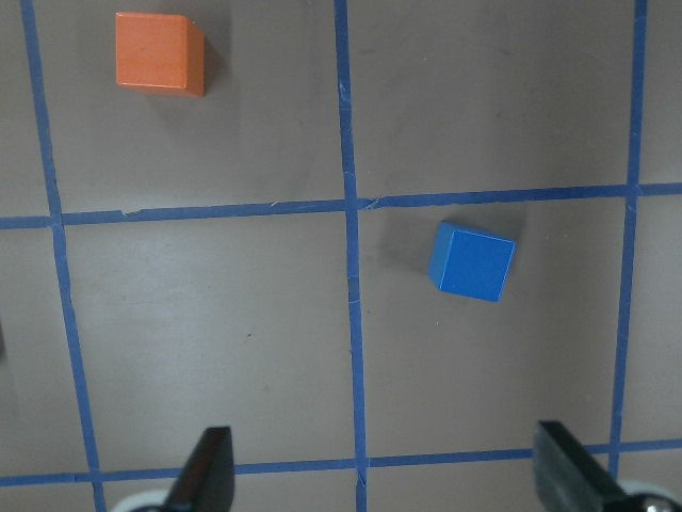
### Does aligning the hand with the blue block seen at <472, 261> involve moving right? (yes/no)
yes

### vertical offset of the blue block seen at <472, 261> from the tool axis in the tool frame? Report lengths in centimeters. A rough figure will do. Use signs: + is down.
-3

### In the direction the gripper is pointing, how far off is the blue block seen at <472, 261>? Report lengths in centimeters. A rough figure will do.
22

